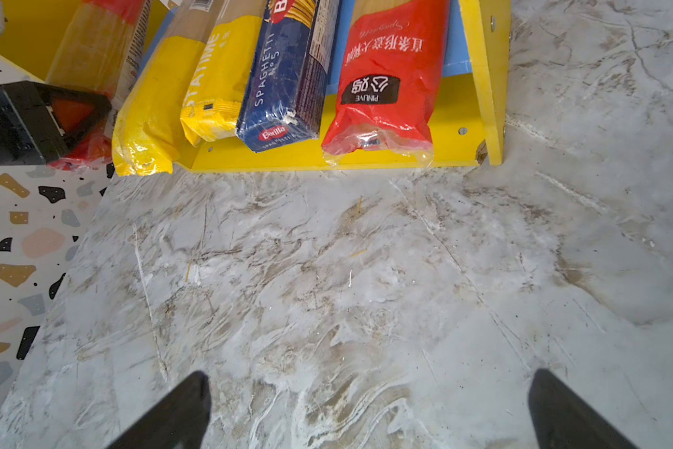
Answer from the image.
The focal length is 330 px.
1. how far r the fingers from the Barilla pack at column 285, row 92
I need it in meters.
Around 0.204 meters.
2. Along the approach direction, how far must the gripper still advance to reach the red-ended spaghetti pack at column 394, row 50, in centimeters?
Around 17.8 centimeters.
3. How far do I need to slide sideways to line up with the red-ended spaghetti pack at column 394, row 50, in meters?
Right by 0.020 meters.
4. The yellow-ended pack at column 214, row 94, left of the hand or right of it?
Left.
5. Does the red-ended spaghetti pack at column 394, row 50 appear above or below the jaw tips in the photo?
Above.
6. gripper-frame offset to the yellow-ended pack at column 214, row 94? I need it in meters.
Left by 0.137 meters / up by 0.036 meters / forward by 0.242 meters.
